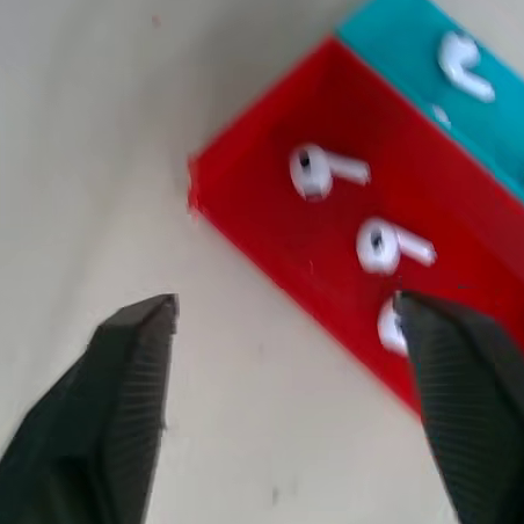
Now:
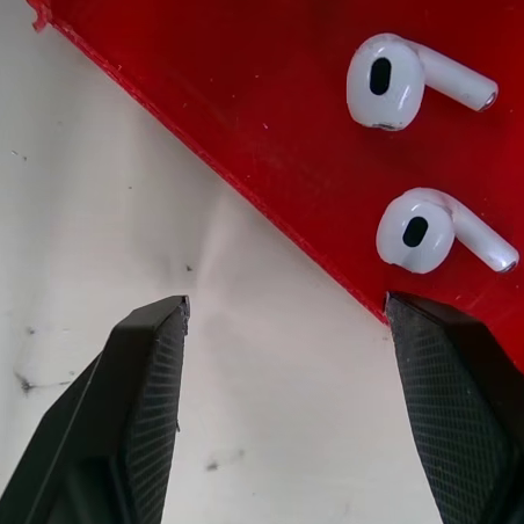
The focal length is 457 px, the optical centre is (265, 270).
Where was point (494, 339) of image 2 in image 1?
on the gripper
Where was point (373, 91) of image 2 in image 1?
[374, 243]
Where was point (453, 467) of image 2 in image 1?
on the gripper
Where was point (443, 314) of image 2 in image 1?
on the gripper
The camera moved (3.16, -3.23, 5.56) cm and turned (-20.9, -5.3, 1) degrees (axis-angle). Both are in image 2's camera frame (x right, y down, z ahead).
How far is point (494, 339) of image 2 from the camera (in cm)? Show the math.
Match in image 1: it moves with the camera, so can't triangulate
Estimated depth: about 7.2 cm
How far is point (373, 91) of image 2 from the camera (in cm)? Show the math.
Match in image 1: (374, 243)
Lens distortion: small
With the camera's turn undone = (374, 243) rotated by (20.9, 5.3, -1) degrees = (431, 58)
Parallax in x = 431 - 373 = 58 px
Pixels from centre = 431 - 265 = 166 px
Depth = (focal length * move right - pixels from centre * move ahead) / parallax = (457 * 3.16 - 166 * 5.56) / 58 = (1444.12 - 922.96) / 58 = 521.16 / 58 = 9.0 cm
